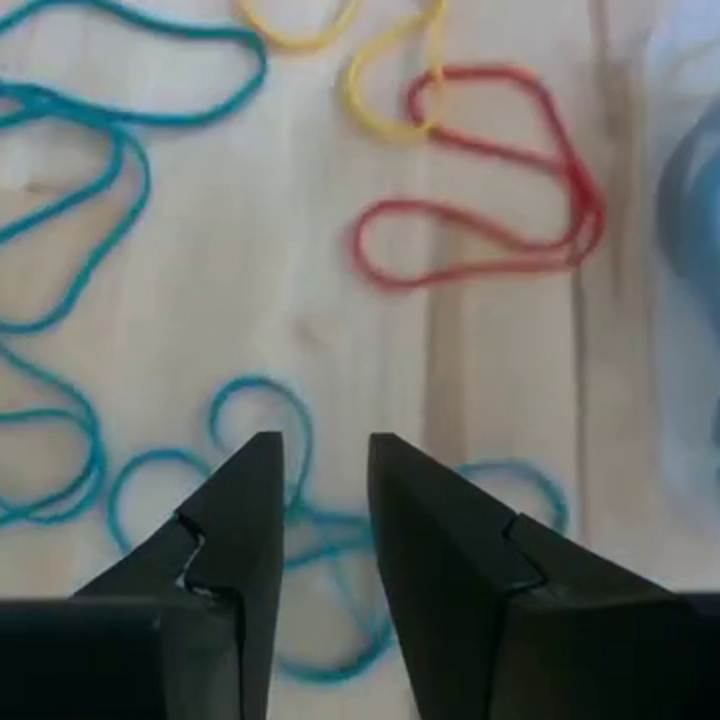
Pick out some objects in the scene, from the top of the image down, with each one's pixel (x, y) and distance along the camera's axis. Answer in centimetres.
- yellow rubber band: [287, 43], 21.3 cm
- yellow rubber band: [379, 47], 21.6 cm
- red rubber band: [587, 225], 20.0 cm
- blue rubber band: [341, 535], 16.7 cm

